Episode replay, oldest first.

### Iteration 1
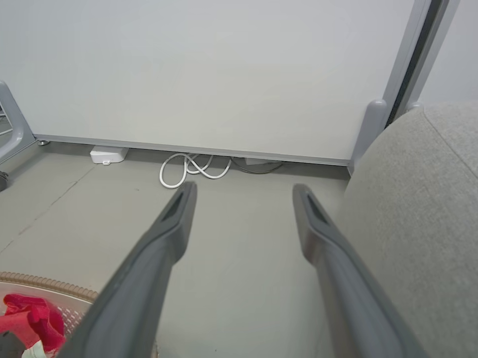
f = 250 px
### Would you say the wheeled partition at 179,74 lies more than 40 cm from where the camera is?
yes

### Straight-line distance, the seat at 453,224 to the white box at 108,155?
roughly 79.7 cm


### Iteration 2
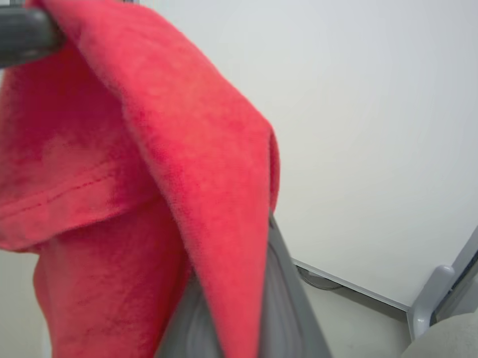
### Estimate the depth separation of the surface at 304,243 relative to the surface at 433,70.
roughly 26.5 cm

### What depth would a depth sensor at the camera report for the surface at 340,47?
roughly 50.3 cm

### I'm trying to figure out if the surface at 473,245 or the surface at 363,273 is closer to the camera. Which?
the surface at 473,245


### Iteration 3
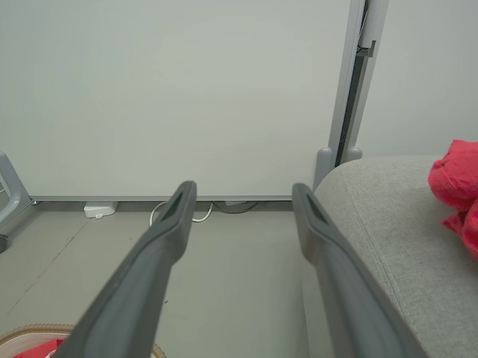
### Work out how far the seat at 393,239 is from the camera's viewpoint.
roughly 23.7 cm

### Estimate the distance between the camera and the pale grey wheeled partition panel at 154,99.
roughly 61.0 cm

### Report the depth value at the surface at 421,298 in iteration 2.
roughly 60.0 cm

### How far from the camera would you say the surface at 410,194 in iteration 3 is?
roughly 28.0 cm

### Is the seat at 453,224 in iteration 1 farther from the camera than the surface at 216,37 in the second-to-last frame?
no

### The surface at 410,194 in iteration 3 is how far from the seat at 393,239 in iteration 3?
roughly 7.7 cm

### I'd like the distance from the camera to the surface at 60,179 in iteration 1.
roughly 68.9 cm

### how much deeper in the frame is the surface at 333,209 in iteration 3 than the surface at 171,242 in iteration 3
roughly 25.4 cm

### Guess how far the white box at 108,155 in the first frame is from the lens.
roughly 73.5 cm

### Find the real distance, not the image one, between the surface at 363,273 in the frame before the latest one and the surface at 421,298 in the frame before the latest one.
roughly 15.3 cm

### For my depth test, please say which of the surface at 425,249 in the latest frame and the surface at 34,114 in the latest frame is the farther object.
the surface at 34,114 in the latest frame

